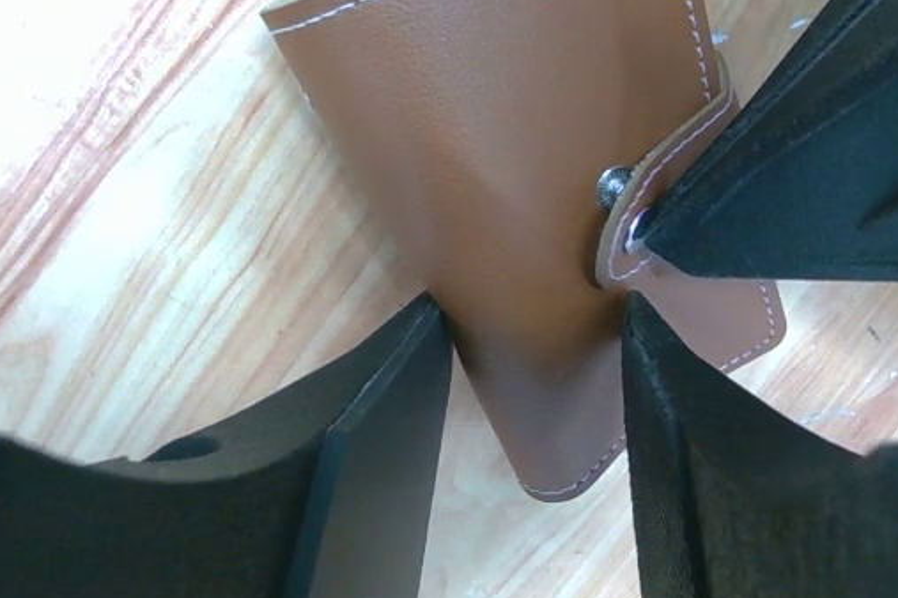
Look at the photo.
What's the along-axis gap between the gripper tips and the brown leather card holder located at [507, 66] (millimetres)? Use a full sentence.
Measured along the approach axis, the fingertips are short of the brown leather card holder located at [507, 66] by 10 mm.
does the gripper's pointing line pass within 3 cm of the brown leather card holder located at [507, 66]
nope
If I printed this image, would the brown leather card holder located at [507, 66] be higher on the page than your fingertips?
Yep.
